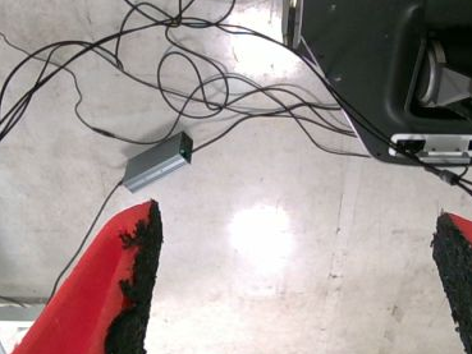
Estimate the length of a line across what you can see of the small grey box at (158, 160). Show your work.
True span ≈ 21.9 cm
Edge pixels: (123, 179), (192, 143)
Span in the image = √((192 − 123)² + (179 − 143)²) = 78 px
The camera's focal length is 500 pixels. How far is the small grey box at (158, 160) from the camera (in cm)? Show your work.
Distance from the camera = focal length × true span ÷ span in the image = 500 × 21.9 ÷ 78 = 140.4 cm
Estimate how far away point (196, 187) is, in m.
1.535
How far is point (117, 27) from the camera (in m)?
1.203
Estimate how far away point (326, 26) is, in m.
0.897
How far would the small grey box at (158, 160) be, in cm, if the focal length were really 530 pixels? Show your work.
Distance from the camera = focal length × true span ÷ span in the image = 530 × 21.9 ÷ 78 = 148.8 cm
